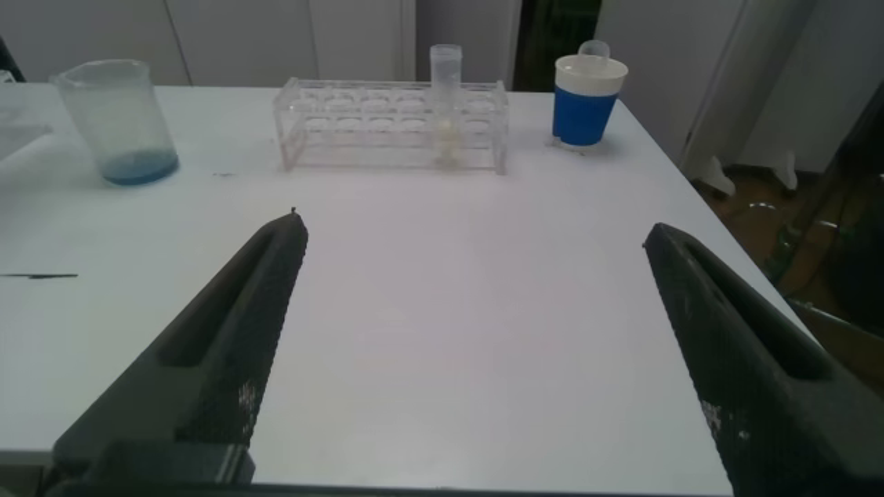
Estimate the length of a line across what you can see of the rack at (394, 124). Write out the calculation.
True span ≈ 23.9 cm
Opposite edges: (276, 124), (507, 127)
Span in pixels = √((507 − 276)² + (127 − 124)²) = 231 px
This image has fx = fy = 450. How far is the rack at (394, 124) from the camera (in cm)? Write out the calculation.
Distance from the camera = focal length × true span / span in pixels = 450 × 23.9 / 231 = 46.6 cm
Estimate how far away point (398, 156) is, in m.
0.50
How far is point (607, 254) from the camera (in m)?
0.38
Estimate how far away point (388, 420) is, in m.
0.27
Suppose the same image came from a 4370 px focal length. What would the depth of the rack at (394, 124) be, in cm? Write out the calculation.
Distance from the camera = focal length × true span / span in pixels = 4370 × 23.9 / 231 = 452.1 cm
